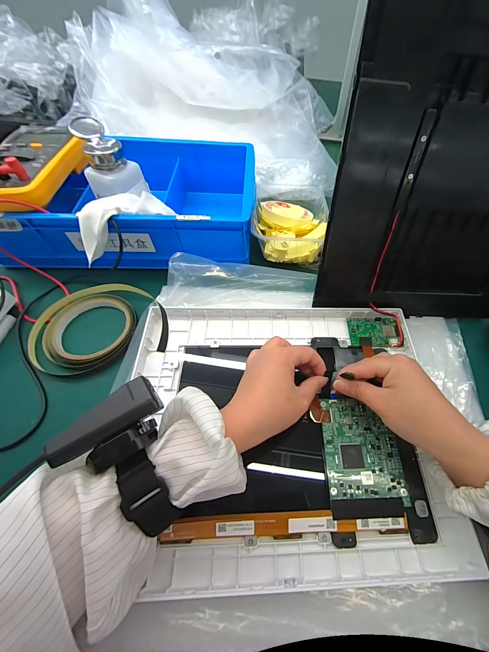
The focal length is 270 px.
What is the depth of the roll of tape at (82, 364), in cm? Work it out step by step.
Endpoints: (26, 351), (164, 309)
Physical size ≈ 17.2 cm
Size in the image = √((164 - 26)² + (351 - 309)²) = 144 px
Distance from the camera = focal length · physical size / size in the image = 270 · 17.2 / 144 = 32.2 cm
